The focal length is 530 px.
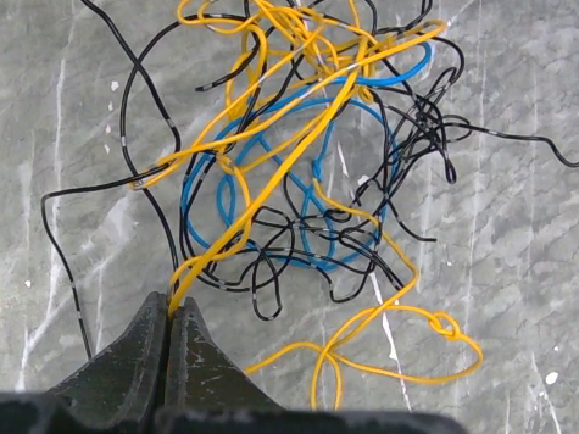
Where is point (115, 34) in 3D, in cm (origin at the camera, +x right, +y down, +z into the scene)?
(-7.9, -8.3, 23.4)

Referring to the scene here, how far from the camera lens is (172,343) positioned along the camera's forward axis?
0.10 m

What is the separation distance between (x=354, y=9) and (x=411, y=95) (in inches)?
2.10

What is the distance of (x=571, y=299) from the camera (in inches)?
12.08

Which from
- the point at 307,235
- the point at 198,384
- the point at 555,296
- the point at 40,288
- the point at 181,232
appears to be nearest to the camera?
the point at 198,384

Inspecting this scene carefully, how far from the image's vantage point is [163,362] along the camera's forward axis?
94 mm

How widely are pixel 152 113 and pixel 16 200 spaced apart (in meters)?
0.07

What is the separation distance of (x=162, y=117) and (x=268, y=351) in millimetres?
117

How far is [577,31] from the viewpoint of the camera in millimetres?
341

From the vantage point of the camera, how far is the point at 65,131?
0.22 metres

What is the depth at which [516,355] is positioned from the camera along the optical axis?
0.29m

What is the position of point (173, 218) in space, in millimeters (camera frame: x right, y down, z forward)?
(-52, 1, 230)

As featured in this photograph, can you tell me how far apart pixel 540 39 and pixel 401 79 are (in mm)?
104

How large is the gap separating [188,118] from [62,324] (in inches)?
4.24

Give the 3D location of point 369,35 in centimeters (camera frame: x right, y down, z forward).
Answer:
(3.9, -9.1, 28.2)

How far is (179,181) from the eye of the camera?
0.23 metres

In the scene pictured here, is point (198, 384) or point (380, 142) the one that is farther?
point (380, 142)

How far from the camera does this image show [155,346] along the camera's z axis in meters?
0.10

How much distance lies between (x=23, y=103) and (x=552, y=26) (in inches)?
11.56

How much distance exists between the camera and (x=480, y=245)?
0.953 ft

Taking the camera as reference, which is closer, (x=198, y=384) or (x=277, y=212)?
(x=198, y=384)

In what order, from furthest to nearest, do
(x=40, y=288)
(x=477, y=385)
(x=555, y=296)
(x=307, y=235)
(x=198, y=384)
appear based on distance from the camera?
1. (x=555, y=296)
2. (x=477, y=385)
3. (x=307, y=235)
4. (x=40, y=288)
5. (x=198, y=384)
